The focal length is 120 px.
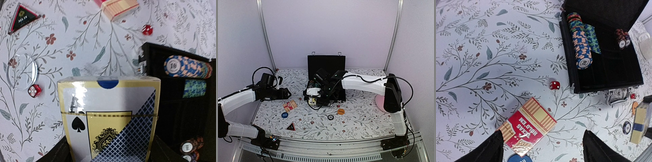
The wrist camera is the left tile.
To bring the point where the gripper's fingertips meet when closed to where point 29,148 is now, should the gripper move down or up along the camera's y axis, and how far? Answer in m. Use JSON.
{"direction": "down", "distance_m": 0.075}

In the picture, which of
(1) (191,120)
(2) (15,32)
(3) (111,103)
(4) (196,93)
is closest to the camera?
(3) (111,103)

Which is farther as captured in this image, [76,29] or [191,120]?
[191,120]

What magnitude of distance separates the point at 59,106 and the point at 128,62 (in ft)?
0.447

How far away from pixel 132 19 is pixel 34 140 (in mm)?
288

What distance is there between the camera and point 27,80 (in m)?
0.156

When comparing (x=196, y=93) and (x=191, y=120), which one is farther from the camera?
(x=191, y=120)

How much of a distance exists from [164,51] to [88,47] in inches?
5.14

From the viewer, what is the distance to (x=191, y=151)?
192 millimetres

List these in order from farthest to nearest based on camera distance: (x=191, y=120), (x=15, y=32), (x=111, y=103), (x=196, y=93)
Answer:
(x=191, y=120), (x=196, y=93), (x=15, y=32), (x=111, y=103)

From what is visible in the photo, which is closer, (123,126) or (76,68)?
(123,126)

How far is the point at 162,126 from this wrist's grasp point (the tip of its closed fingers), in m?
0.153

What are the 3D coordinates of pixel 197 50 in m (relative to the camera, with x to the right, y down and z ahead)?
(0.245, -0.082, 0.244)

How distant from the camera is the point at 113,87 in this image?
0.220 ft

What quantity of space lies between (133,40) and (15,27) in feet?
0.717

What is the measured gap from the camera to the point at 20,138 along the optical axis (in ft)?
0.486

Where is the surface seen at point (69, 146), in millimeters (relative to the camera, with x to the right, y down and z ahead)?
(-30, 50, 73)

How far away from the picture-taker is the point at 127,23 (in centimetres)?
19.6

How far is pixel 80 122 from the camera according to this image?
0.070 meters

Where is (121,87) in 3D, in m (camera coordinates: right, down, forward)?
(0.008, 0.004, 0.067)

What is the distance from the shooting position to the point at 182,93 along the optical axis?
0.196m

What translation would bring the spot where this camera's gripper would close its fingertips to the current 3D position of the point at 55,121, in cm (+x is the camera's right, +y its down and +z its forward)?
(-8.8, 1.4, 7.2)

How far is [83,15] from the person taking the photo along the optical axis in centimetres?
17.8

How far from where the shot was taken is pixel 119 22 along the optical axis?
0.193 meters

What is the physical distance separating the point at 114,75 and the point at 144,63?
0.168 ft

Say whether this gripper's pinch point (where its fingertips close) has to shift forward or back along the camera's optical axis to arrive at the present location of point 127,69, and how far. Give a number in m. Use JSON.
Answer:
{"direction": "forward", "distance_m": 0.100}

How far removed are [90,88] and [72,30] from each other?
14.7 cm
